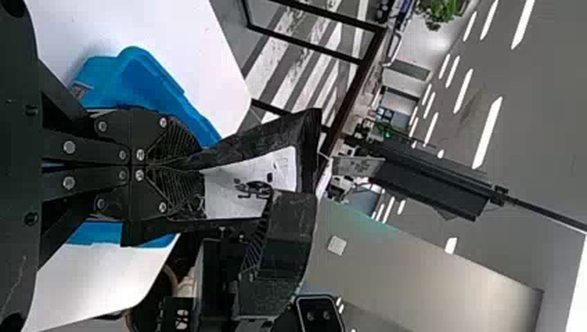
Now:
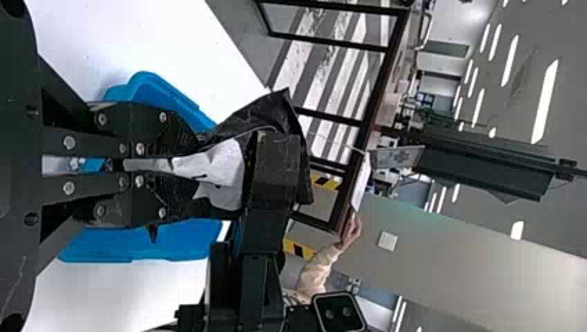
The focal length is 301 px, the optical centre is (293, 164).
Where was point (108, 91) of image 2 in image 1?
[90, 61]
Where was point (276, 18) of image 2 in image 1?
[256, 12]
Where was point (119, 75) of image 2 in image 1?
[106, 43]
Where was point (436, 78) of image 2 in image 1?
[397, 95]
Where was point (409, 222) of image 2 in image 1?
[358, 228]
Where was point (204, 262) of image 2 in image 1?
[160, 250]
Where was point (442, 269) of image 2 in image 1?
[383, 275]
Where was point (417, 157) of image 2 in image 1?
[376, 168]
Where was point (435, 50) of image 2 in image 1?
[400, 69]
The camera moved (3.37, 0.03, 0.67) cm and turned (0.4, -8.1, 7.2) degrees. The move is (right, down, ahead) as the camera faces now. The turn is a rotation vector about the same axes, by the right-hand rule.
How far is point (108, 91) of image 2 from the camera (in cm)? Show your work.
In image 1: (90, 61)
Lens distortion: small
Without the rotation = (90, 61) rotated by (-0.4, 8.1, -7.2) degrees = (137, 93)
Shift in x = 137 - 108 = 29 px
Pixels from centre = 137 - 293 = -156 px
Depth = (focal length × move right - pixels from centre × move ahead) / shift = (301 × 3.37 - (-156) × 0.67) / 29 = (1014.37 - (-104.52)) / 29 = 1118.89 / 29 = 38.6 cm
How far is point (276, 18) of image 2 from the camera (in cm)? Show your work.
In image 1: (256, 12)
Lens distortion: small
Without the rotation = (256, 12) rotated by (-0.4, 8.1, -7.2) degrees = (280, 19)
Shift in x = 280 - 276 = 4 px, too small to triangulate
Estimated depth ≈ 220.1 cm
